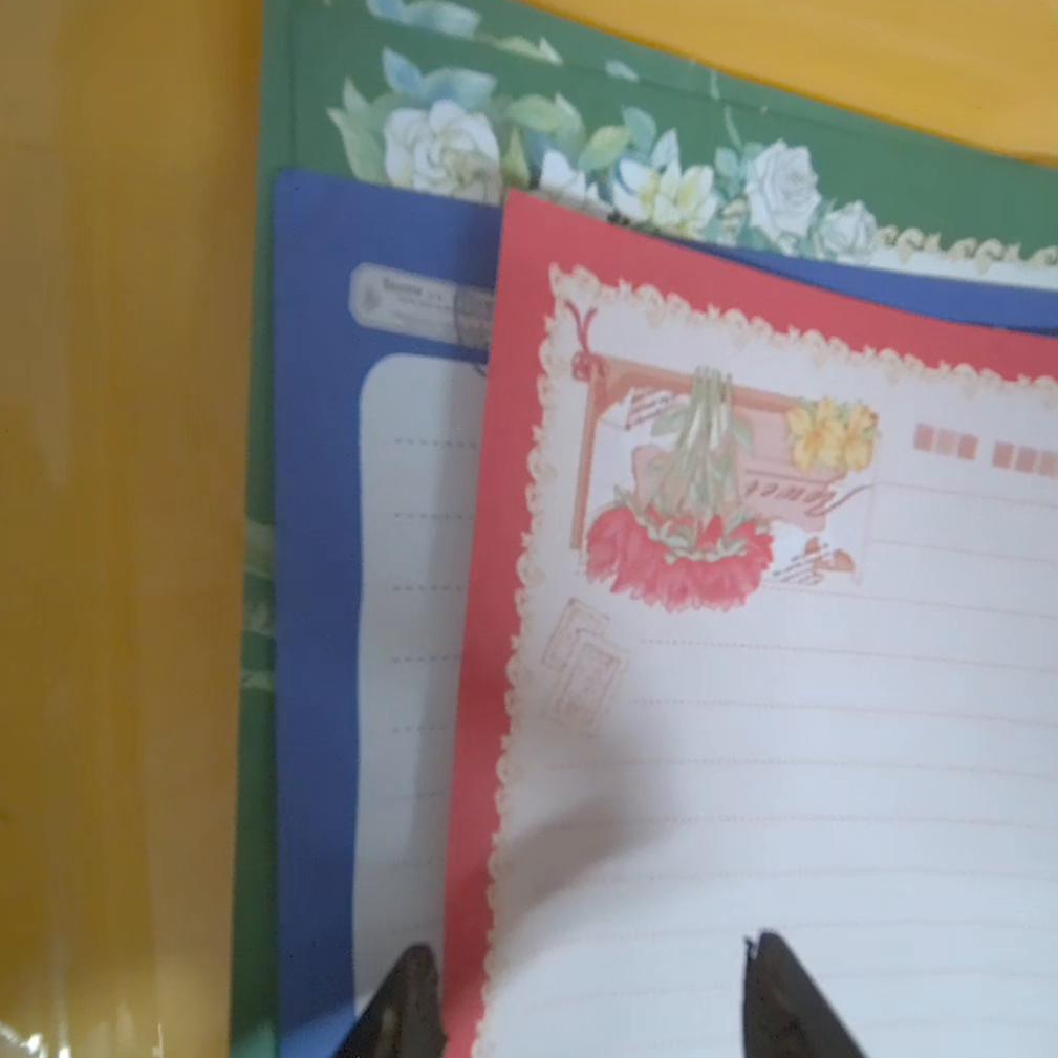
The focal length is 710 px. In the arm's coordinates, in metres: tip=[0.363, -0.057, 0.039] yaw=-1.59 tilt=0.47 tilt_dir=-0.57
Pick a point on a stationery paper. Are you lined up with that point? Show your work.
Stationery paper: pixel (1014, 665)
Going straight down, the gripper lands at: (579, 928)
Gap right in the picture ≈ 0.072 m
Gap up in the picture ≈ 0.034 m
Picture right, in the arm's axes = (cos(yaw), sin(yaw)) = (cos(-1.59), sin(-1.59)) = (-0.019, -1.000)
Picture up, in the arm's axes = (-sin(yaw), cos(yaw)) = (1.000, -0.019)
Move = gap right × picture right + gap up × picture up = 0.072 × (-0.019, -1.000) + 0.034 × (1.000, -0.019) = (0.033, -0.073) m
New position = tip + move = (0.363, -0.057) + (0.033, -0.073) = (0.396, -0.130) m
Length of the move = √(0.033² + (-0.073)²) = 0.080 m
Lined up (within 0.02 m)? 0.080 ≥ 0.02, so no
